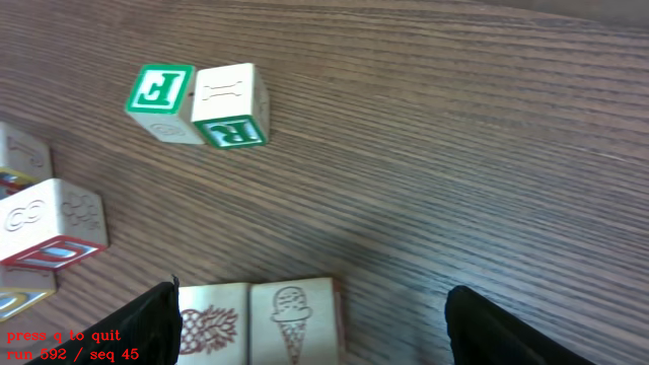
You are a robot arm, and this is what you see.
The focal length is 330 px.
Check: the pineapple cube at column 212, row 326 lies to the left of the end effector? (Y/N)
Y.
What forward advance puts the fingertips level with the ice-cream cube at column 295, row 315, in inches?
~0.5 inches.
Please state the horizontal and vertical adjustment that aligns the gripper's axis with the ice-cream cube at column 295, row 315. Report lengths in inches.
0.4 inches left / 0.8 inches down.
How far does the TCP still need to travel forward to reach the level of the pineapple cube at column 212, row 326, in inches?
~0.5 inches.
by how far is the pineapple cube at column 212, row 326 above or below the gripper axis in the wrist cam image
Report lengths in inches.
1.0 inches down.
